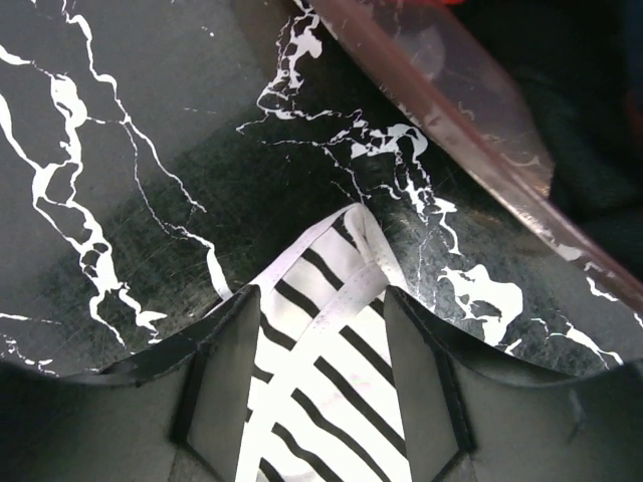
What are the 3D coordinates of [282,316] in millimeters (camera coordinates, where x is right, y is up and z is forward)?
(-18, -30, 168)

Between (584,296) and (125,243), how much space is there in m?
0.200

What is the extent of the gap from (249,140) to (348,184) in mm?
44

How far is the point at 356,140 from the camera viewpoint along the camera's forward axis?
0.161 m

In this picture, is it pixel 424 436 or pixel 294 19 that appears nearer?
pixel 424 436

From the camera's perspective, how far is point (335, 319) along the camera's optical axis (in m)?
0.167

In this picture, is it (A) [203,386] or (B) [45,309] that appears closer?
(A) [203,386]

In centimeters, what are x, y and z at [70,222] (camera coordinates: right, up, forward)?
(-10.8, 1.0, 16.5)

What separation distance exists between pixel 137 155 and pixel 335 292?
10.0cm

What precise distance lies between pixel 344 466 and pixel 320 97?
164 millimetres

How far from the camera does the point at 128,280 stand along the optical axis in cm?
16.9

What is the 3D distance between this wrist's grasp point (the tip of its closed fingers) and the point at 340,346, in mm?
35

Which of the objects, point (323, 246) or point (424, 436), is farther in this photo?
point (323, 246)

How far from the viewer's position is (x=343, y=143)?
0.161 m

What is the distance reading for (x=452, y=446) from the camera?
2.80 inches

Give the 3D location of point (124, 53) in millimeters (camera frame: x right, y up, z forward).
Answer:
(-80, 77, 155)

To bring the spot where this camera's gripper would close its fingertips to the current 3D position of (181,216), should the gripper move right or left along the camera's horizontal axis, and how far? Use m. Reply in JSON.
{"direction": "left", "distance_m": 0.059}

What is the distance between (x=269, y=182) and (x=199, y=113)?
3.9 cm

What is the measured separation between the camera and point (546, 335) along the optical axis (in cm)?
17.3

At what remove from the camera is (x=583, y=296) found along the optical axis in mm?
171

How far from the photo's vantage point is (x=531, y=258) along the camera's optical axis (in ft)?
0.552

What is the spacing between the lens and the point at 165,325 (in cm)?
17.2

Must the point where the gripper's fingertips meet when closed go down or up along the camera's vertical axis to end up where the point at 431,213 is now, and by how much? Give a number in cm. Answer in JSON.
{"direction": "up", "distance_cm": 3.3}

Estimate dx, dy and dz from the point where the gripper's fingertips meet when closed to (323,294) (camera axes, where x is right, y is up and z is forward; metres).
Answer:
(0.001, -0.001, 0.016)

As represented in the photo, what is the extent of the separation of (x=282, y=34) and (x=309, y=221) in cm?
7.5
